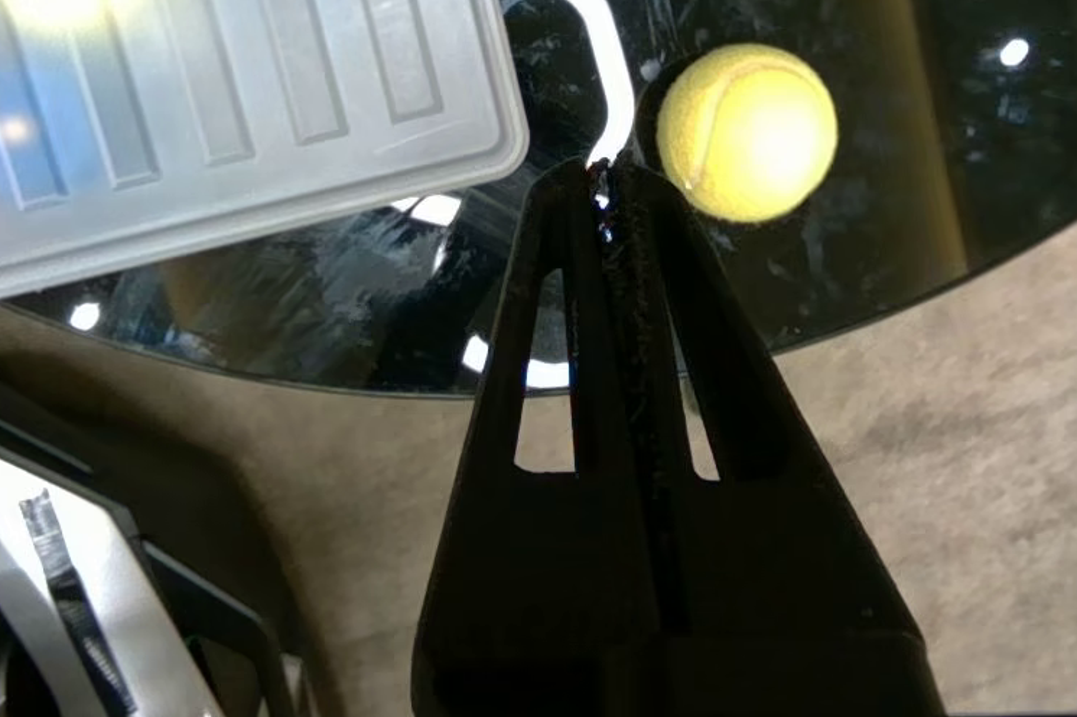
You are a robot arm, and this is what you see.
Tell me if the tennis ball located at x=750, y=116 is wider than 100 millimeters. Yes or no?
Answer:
no
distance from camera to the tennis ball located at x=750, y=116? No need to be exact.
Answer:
0.32 meters
